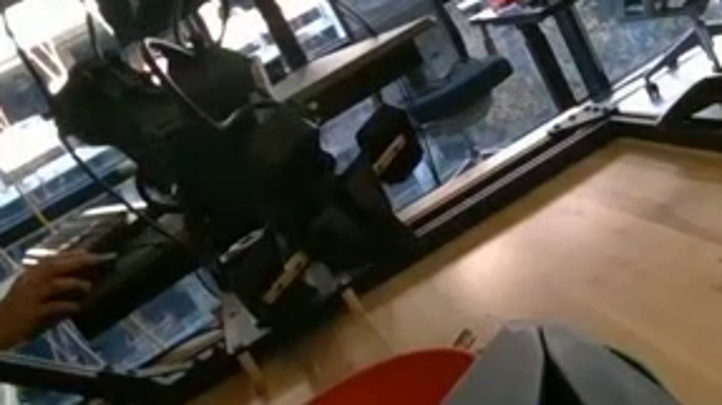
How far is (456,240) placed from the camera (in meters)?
0.785

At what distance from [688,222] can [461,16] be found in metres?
2.982

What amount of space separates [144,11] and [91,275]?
706 millimetres

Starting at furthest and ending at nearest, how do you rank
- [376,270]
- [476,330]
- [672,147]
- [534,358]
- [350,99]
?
[350,99]
[376,270]
[672,147]
[476,330]
[534,358]

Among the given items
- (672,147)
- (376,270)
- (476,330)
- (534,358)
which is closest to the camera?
(534,358)

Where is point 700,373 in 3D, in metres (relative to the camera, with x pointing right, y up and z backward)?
(0.178, -0.090, -0.408)

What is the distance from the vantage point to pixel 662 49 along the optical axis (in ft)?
11.568

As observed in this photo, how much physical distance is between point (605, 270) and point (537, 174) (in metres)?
0.255

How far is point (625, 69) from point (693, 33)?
0.350 meters

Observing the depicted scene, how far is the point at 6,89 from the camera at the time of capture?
348.5cm

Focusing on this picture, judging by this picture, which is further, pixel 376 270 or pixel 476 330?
pixel 376 270

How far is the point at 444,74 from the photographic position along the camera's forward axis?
3.301 meters

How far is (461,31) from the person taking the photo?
3.413 meters

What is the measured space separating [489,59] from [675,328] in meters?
2.837

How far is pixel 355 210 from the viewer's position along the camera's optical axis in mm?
611

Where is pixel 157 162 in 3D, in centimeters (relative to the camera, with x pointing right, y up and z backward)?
(-16.6, 3.3, -71.2)

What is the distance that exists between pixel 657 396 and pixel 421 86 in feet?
10.454

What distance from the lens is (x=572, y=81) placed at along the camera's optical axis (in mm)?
3251

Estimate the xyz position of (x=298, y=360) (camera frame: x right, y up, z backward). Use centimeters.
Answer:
(-5.1, -13.6, -71.2)

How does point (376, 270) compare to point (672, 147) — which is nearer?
point (672, 147)

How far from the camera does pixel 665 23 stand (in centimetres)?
351.4

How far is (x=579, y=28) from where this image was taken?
3.229 metres

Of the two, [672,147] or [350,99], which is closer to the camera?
[672,147]
